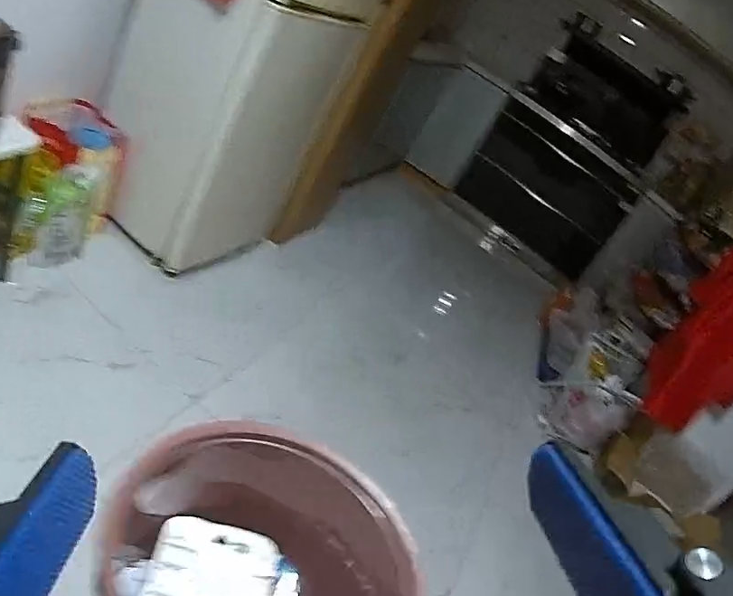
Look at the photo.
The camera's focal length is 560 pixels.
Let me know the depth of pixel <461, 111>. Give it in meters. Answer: Approximately 2.938 m
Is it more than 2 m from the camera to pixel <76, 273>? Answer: No
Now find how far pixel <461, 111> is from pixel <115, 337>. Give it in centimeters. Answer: Approximately 229.4 cm
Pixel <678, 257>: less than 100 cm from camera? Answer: No
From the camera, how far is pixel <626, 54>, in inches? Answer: Approximately 111.0 in
